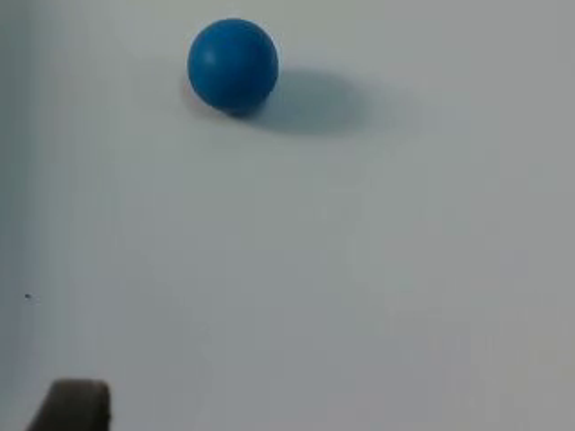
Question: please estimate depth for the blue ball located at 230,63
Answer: around 0.491 metres

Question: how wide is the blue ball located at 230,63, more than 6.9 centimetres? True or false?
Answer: false

